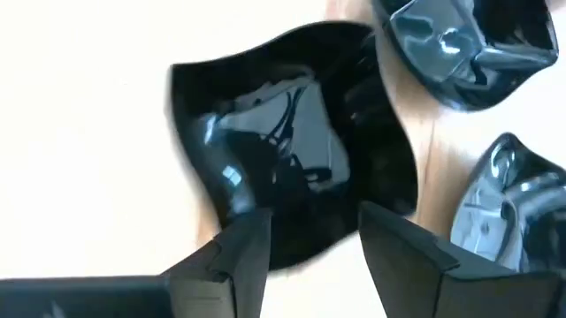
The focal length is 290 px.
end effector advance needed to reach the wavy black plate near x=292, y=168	3 centimeters.
